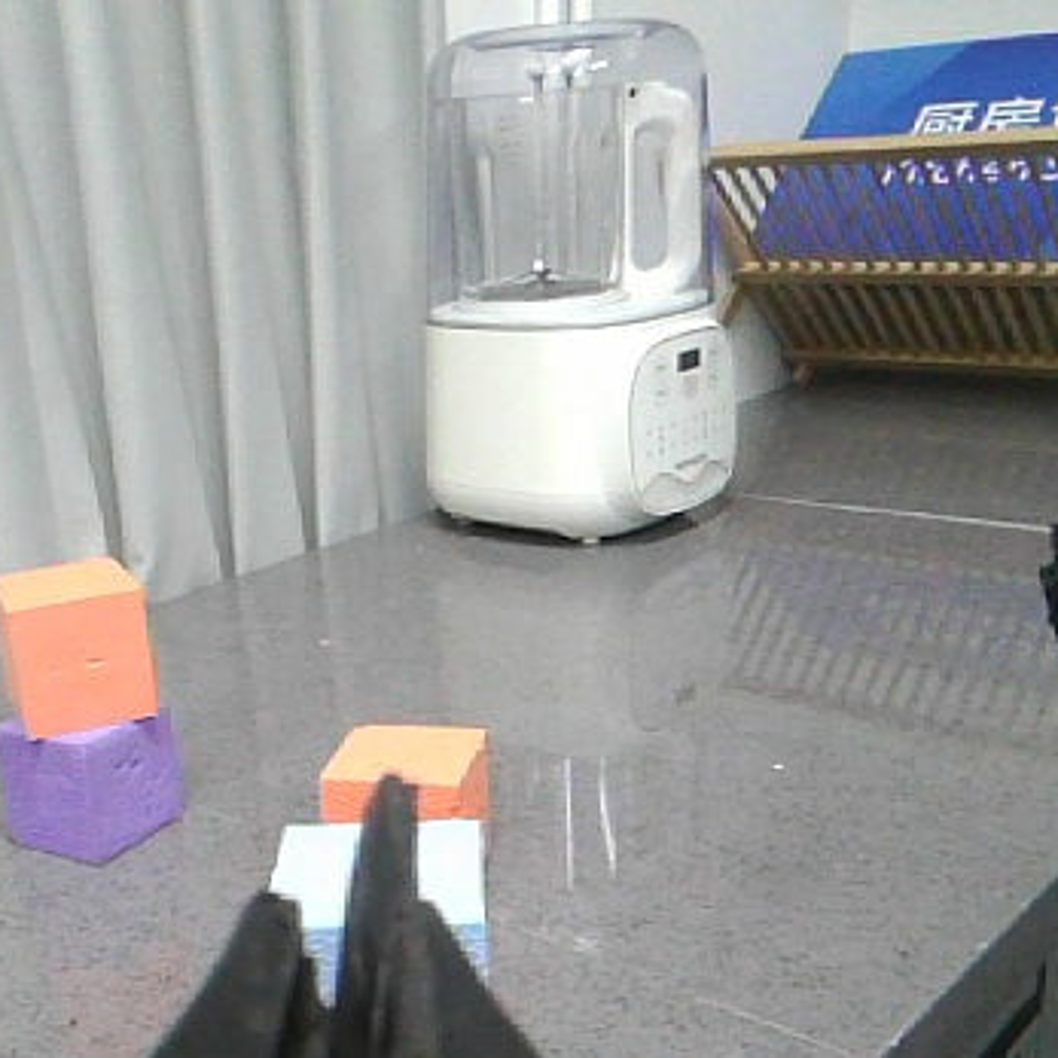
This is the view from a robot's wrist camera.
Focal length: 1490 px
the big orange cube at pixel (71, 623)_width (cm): 6.4
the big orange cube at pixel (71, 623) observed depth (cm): 65.9
